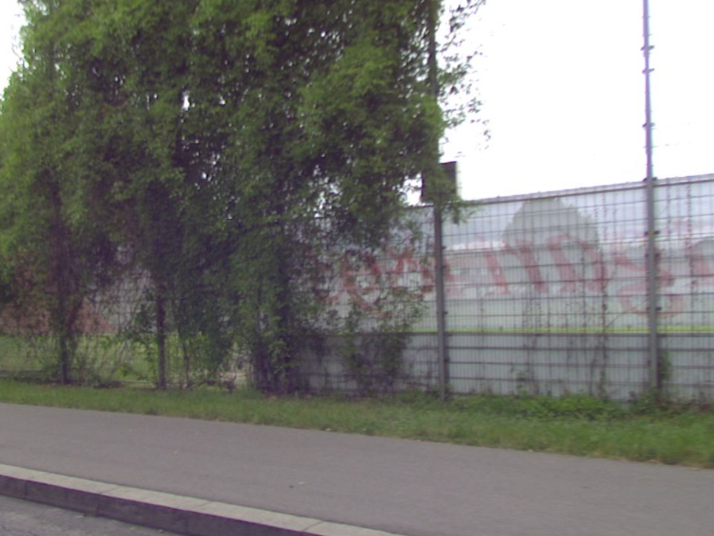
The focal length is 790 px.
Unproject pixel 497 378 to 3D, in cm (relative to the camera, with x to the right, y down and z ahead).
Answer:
(176, 140, 1067)

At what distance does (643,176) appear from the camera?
9695 millimetres

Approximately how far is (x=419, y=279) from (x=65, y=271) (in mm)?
6844

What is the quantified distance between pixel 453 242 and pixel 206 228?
3850 mm

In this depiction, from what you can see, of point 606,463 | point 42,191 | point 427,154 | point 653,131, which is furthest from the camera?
point 42,191

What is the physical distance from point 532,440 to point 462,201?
3.54 m

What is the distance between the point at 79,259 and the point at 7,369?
128 inches

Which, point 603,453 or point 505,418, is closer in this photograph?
point 603,453

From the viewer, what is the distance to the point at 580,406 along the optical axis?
9.95m

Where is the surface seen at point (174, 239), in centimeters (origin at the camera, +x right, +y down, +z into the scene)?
(-300, -47, 1284)

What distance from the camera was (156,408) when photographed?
10829mm

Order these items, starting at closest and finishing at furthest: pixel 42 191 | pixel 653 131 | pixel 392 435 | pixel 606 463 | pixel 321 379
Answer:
pixel 606 463 → pixel 392 435 → pixel 653 131 → pixel 321 379 → pixel 42 191

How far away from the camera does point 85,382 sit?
45.9ft

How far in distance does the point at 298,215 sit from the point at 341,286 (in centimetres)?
139

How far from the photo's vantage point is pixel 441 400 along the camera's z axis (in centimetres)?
1096

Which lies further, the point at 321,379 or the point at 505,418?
the point at 321,379

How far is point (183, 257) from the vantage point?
12.7 m

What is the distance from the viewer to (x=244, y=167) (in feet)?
38.5

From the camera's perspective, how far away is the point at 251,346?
39.8ft

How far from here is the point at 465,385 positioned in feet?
35.6

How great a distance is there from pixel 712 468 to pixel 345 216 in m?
5.83

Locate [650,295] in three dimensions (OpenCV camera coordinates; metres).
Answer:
(3.30, 0.32, 9.87)

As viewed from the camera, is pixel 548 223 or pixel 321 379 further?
pixel 321 379
